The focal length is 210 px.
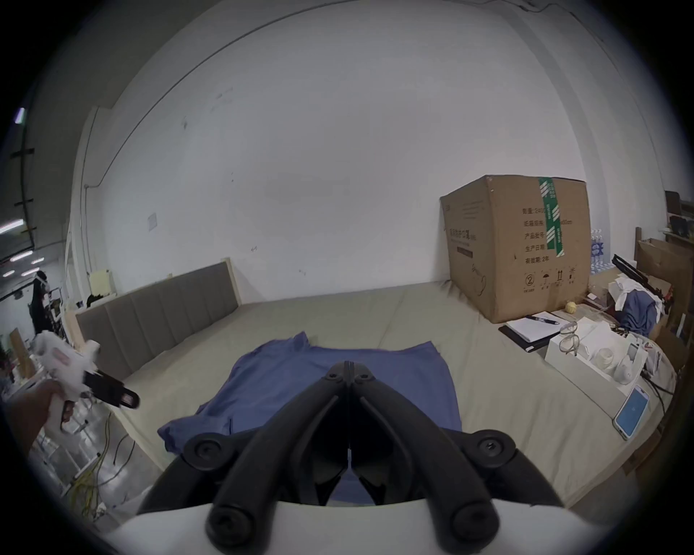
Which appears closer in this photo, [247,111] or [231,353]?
[231,353]

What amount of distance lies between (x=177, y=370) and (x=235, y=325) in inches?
17.30

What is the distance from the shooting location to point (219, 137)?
1161mm

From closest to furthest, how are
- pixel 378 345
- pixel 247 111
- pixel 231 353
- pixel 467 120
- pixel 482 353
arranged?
pixel 482 353
pixel 378 345
pixel 231 353
pixel 467 120
pixel 247 111

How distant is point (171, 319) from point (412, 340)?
117.9 centimetres

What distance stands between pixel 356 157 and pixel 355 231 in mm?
451

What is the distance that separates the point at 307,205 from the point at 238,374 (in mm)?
1004

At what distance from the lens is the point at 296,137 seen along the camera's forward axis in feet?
3.60

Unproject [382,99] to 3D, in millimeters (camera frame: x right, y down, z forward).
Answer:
(225, -1109, 948)

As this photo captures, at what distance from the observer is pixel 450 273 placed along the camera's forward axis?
1119mm

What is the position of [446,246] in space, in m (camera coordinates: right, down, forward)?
(0.591, -0.188, 1.118)

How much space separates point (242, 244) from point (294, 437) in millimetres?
1507

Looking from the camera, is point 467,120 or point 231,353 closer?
point 231,353

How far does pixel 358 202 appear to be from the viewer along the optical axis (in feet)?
3.77

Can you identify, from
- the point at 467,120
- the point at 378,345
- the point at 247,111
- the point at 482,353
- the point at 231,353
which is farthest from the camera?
the point at 247,111

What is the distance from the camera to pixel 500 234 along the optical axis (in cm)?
50.8

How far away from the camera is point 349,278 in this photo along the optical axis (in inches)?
49.93

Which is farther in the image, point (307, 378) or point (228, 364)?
point (228, 364)

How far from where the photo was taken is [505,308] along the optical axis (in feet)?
1.82

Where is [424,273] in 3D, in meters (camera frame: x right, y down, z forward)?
(0.466, -0.028, 1.182)

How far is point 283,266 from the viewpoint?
1325mm

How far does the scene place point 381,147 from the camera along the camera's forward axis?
104.0 cm

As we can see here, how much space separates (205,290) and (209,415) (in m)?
0.98
